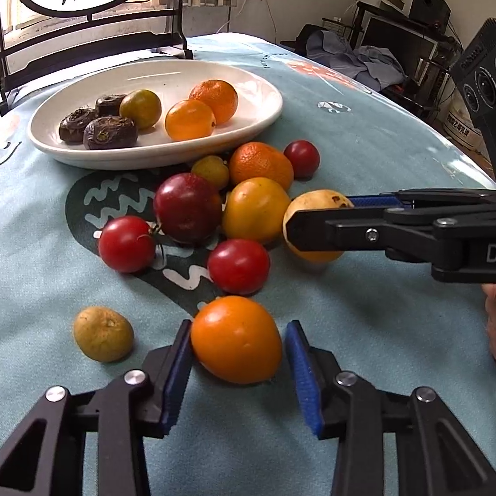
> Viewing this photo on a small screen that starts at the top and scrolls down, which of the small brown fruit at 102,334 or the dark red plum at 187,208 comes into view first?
The dark red plum
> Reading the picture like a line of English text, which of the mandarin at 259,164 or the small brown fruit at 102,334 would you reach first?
The small brown fruit
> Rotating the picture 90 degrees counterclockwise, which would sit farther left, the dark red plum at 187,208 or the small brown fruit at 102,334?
The dark red plum
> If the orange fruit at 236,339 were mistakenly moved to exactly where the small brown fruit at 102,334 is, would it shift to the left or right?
Left
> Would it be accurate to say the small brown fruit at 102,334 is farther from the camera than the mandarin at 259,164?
No
